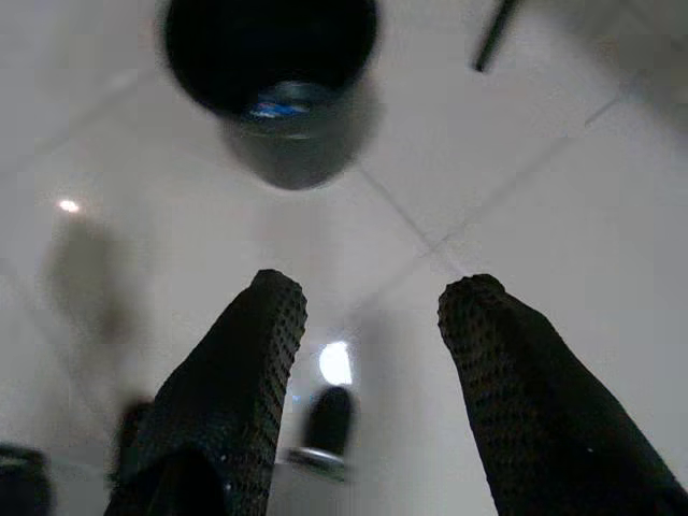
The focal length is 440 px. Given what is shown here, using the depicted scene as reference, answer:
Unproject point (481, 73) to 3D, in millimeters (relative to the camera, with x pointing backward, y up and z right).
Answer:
(-727, 304, 231)

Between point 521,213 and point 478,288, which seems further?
point 521,213

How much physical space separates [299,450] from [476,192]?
470 mm

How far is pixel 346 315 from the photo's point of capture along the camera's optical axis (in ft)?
2.170

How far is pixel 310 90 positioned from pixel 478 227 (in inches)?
13.85

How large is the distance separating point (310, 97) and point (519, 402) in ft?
2.369

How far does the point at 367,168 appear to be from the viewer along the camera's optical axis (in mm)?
701

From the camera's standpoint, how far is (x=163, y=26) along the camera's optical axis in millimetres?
493

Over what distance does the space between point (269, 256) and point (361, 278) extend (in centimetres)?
14.7

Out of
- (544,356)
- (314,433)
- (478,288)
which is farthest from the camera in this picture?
(314,433)

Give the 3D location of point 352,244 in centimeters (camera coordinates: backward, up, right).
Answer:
(-68.1, 1.7, 1.5)

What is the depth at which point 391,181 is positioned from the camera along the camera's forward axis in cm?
69.7

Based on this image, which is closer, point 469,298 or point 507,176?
point 469,298

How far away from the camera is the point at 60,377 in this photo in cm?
64.9

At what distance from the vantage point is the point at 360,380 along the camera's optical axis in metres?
0.643

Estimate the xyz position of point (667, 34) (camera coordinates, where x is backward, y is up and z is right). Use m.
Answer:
(-0.833, 0.421, 0.618)

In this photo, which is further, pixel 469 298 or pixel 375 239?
pixel 375 239

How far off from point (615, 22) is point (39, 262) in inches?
43.37

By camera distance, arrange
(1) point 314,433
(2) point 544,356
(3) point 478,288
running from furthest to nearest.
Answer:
1. (1) point 314,433
2. (3) point 478,288
3. (2) point 544,356

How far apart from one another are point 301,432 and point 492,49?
664 mm

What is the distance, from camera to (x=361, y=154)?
2.314 feet

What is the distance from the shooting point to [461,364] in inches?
3.53

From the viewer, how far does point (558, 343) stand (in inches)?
2.91
